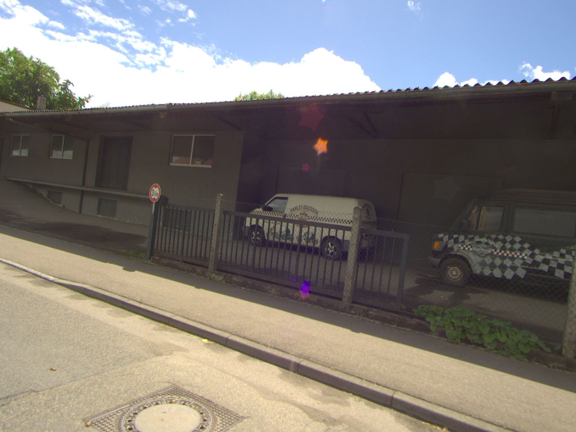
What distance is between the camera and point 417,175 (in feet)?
39.1

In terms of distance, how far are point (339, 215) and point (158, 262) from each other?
210 inches

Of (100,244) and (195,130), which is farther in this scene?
(195,130)

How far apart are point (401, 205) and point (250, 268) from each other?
608 centimetres

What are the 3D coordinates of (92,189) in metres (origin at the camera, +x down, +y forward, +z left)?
(-1.19, 17.98, 9.37)

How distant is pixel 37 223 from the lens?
13.9m

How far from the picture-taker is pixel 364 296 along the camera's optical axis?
6.03 metres

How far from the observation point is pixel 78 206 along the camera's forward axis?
1955 centimetres

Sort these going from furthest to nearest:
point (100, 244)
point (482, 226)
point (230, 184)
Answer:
point (230, 184)
point (100, 244)
point (482, 226)

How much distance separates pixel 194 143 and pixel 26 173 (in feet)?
46.4

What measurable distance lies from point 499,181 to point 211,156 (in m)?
10.3

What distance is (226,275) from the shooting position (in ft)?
24.5

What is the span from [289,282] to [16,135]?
25057 mm

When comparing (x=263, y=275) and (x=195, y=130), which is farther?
(x=195, y=130)

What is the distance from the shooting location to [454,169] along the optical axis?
11255mm

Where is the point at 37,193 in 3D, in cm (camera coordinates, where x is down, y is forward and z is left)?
(-123, 2164, 1441)

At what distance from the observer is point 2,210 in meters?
16.4

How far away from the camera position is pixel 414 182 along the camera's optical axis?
11931 mm

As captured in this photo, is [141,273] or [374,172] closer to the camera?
[141,273]

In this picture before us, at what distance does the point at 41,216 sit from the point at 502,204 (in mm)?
17485

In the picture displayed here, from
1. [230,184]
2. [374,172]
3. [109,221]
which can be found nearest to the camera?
[374,172]

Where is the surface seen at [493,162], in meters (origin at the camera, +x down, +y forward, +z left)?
(-1.53, 10.69, -6.07)

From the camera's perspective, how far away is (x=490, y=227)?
842 centimetres
